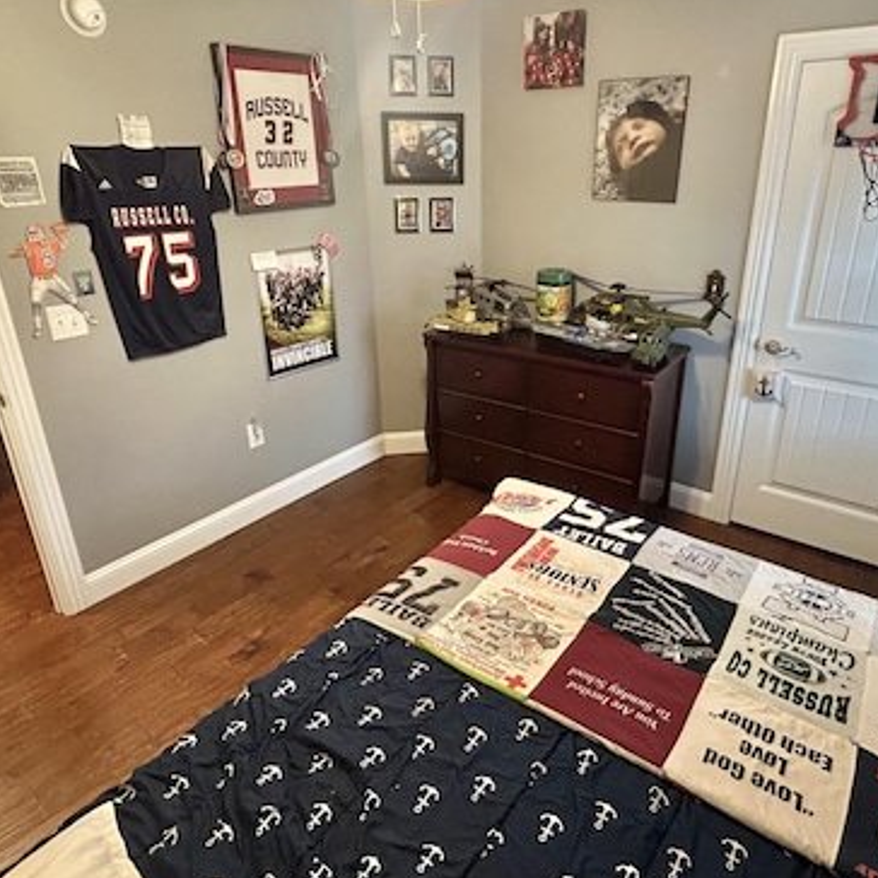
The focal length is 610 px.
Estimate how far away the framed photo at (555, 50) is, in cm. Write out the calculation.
Edges: (556, 12), (555, 89)
True span ≈ 34.8 cm
Span in pixels = √((556 − 555)² + (89 − 12)²) = 77 px
Depth = focal length × true span ÷ span in pixels = 610 × 34.8 ÷ 77 = 275.7 cm
